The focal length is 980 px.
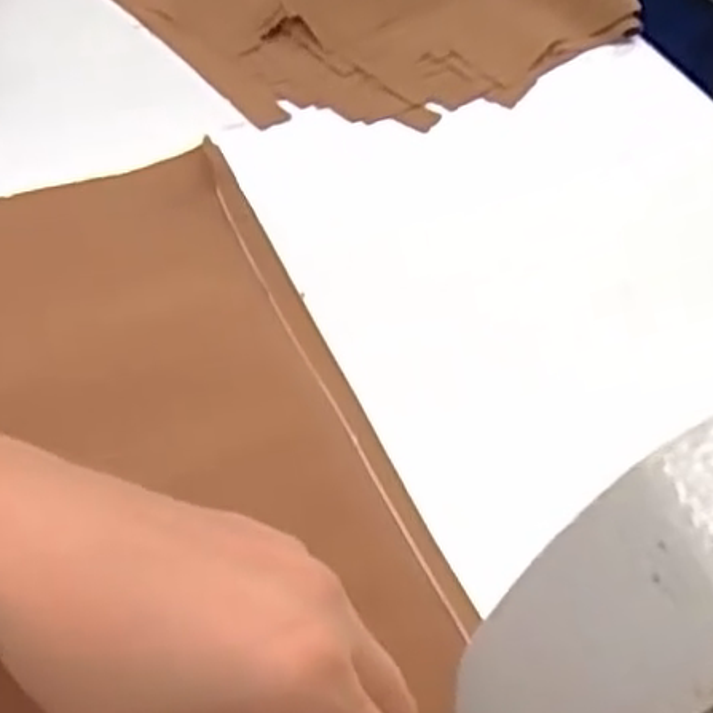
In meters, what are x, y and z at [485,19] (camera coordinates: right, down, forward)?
(0.070, -0.191, 0.576)

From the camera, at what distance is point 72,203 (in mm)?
455

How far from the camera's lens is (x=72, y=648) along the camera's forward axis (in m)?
0.229

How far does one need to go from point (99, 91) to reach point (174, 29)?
0.074m

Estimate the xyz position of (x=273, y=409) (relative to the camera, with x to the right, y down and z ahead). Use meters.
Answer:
(-0.034, 0.021, 0.384)

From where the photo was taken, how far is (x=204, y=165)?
1.528ft

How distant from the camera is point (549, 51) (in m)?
0.582

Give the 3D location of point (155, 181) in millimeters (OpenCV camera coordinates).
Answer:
(-98, -85, 466)

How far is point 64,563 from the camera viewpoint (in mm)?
234

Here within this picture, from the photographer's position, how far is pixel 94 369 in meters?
0.382

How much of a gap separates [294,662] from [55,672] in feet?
0.191

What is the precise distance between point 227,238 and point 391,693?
9.49 inches

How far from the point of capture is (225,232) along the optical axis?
448 mm

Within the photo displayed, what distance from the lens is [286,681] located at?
0.775 feet

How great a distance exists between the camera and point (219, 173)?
0.463 metres

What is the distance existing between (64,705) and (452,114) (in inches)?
15.61

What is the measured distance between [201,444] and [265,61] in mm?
258

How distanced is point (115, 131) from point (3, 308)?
135 millimetres
